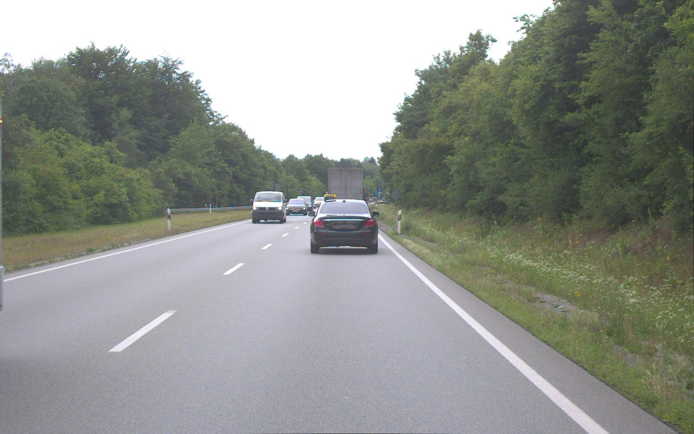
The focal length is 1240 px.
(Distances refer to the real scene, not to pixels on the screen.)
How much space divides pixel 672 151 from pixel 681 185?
78 cm

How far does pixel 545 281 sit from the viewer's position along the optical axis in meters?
23.2

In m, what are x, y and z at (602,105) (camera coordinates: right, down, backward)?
(7.30, -3.00, -35.12)

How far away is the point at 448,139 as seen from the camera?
68.9 meters

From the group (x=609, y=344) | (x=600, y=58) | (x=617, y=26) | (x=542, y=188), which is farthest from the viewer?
(x=542, y=188)

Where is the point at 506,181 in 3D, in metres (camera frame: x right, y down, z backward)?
(6.26, -1.18, -47.93)

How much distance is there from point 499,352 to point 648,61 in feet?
64.6

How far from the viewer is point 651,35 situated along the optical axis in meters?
28.3

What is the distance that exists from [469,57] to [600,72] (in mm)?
45247

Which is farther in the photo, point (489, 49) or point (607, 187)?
point (489, 49)

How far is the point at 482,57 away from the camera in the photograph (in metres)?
78.6

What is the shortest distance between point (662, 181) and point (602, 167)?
900 cm

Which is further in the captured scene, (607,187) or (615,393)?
(607,187)

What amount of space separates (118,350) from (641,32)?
20.5 metres

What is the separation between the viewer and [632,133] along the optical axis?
31.5m

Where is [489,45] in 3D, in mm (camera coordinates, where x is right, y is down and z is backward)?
(9257, -10636, -79379)

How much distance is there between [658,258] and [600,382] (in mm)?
15075

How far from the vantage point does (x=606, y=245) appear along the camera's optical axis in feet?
95.0

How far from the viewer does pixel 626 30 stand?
32756mm

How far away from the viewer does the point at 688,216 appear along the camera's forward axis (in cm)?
2563

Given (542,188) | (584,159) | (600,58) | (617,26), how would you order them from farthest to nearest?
1. (542,188)
2. (584,159)
3. (617,26)
4. (600,58)

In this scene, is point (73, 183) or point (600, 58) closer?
point (600, 58)

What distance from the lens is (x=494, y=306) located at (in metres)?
17.3
